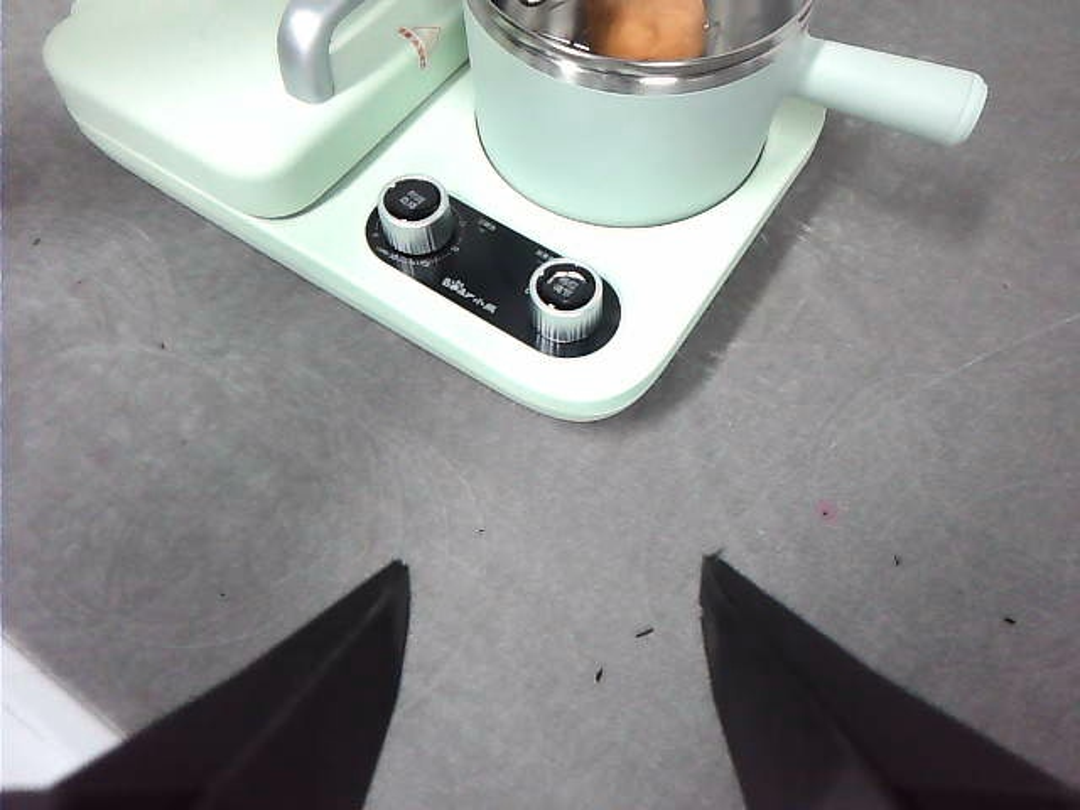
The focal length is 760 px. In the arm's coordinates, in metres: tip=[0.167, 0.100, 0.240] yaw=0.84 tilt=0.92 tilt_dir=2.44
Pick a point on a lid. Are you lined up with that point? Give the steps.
Lid: at (181, 80)
Going straight down, the gripper lands at: (570, 758)
Error right in the image ~ -0.184 m
Error up in the image ~ 0.280 m
Image right, in the arm's axes = (cos(yaw), sin(yaw)) = (cos(0.84), sin(0.84)) = (0.667, 0.745)
Image up, in the arm's axes = (-sin(yaw), cos(yaw)) = (-0.745, 0.667)
Move = error right * image right + error up * image up = -0.184 * (0.667, 0.745) + 0.280 * (-0.745, 0.667) = (-0.331, 0.050) m
New position = tip + move = (0.167, 0.100) + (-0.331, 0.050) = (-0.164, 0.150) m
Length of the move = sqrt((-0.331)**2 + 0.050**2) = 0.335 m
Lined up (within 0.02 m)? 0.335 >= 0.02, so no
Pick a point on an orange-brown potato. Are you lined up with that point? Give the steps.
Orange-brown potato: at (628, 29)
Going straight down, the gripper lands at: (570, 758)
Error right in the image ~ 0.027 m
Error up in the image ~ 0.271 m
Image right, in the arm's axes = (cos(yaw), sin(yaw)) = (cos(0.84), sin(0.84)) = (0.667, 0.745)
Image up, in the arm's axes = (-sin(yaw), cos(yaw)) = (-0.745, 0.667)
Move = error right * image right + error up * image up = 0.027 * (0.667, 0.745) + 0.271 * (-0.745, 0.667) = (-0.184, 0.201) m
New position = tip + move = (0.167, 0.100) + (-0.184, 0.201) = (-0.017, 0.301) m
Length of the move = sqrt((-0.184)**2 + 0.201**2) = 0.273 m
Lined up (within 0.02 m)? 0.273 >= 0.02, so no
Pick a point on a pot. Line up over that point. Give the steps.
Pot: at (604, 139)
Going straight down, the gripper lands at: (570, 758)
Error right in the image ~ 0.017 m
Error up in the image ~ 0.226 m
Image right, in the arm's axes = (cos(yaw), sin(yaw)) = (cos(0.84), sin(0.84)) = (0.667, 0.745)
Image up, in the arm's axes = (-sin(yaw), cos(yaw)) = (-0.745, 0.667)
Move = error right * image right + error up * image up = 0.017 * (0.667, 0.745) + 0.226 * (-0.745, 0.667) = (-0.157, 0.163) m
New position = tip + move = (0.167, 0.100) + (-0.157, 0.163) = (0.010, 0.263) m
Length of the move = sqrt((-0.157)**2 + 0.163**2) = 0.226 m
Lined up before moving (within 0.02 m)? 0.226 >= 0.02, so no
